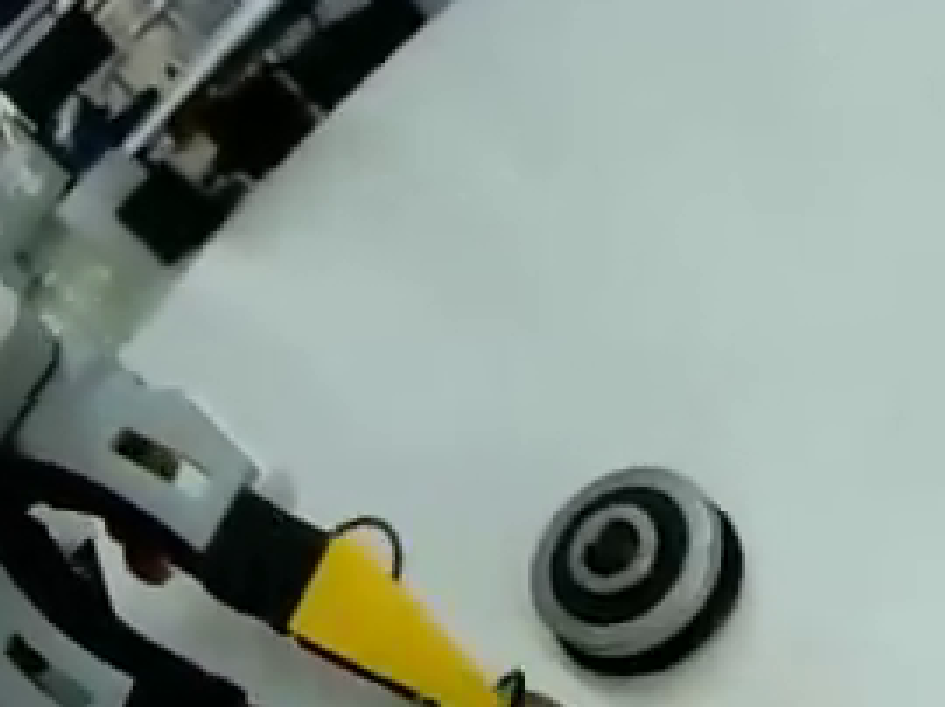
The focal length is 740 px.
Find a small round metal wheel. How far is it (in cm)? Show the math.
Position in the image: (642, 561)
Endpoints: (565, 644), (708, 500)
Apparent span = sqrt((708 - 565)^2 + (644 - 500)^2) = 203 px
True span ≈ 4.0 cm
Depth = focal length * true span / apparent span = 740 * 4.0 / 203 = 14.6 cm
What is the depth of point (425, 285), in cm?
29.9
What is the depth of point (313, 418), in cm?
28.4
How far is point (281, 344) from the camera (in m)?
0.346
